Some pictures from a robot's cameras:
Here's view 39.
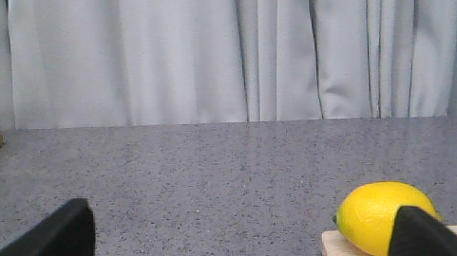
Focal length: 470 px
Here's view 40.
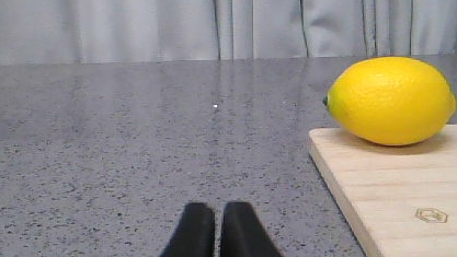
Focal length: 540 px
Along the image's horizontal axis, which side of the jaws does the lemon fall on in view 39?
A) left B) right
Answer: B)
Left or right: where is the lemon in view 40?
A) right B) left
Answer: A)
